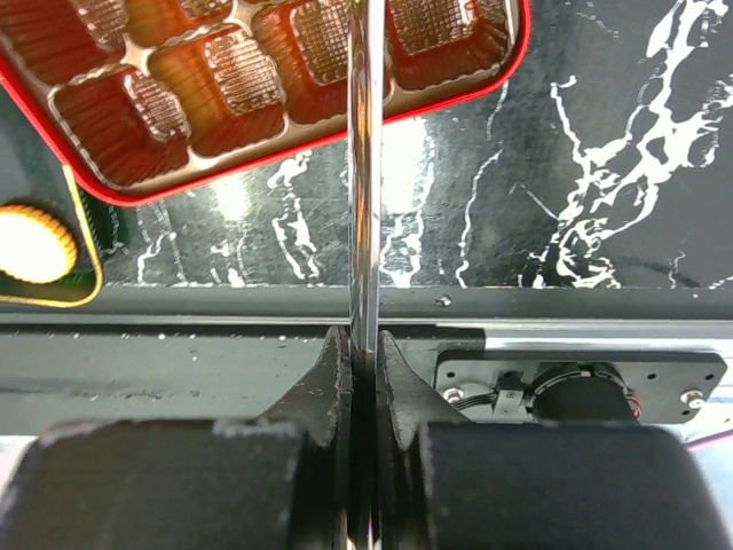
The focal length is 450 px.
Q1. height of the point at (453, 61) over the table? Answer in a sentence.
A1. It's 16 mm up.

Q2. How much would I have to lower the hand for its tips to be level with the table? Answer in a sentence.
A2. The tips are 117 mm up.

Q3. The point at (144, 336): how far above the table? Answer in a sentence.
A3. Its height is 0 mm.

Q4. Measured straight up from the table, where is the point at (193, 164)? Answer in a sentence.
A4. Its height is 37 mm.

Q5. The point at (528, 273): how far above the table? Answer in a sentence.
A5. It's 0 mm up.

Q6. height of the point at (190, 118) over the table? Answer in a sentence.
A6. It's 16 mm up.

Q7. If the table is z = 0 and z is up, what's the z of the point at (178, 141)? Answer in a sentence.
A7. Its height is 24 mm.

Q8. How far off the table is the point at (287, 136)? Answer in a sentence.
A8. It's 25 mm up.

